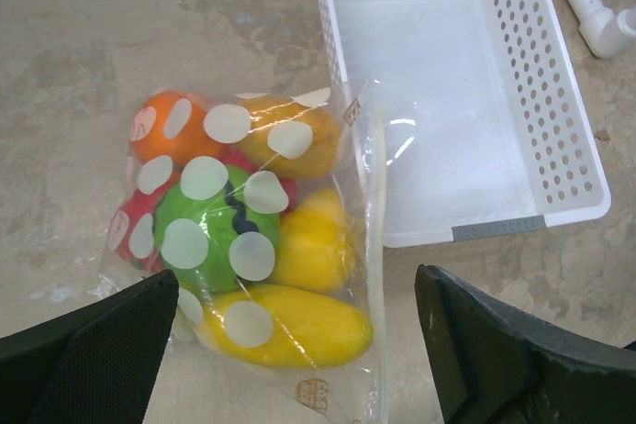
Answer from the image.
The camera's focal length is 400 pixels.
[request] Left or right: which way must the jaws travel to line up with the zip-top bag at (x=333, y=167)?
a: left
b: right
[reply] b
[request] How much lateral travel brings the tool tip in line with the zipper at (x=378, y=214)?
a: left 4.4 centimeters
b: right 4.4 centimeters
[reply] b
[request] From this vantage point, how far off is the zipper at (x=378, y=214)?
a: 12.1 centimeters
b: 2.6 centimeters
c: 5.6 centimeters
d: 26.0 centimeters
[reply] d
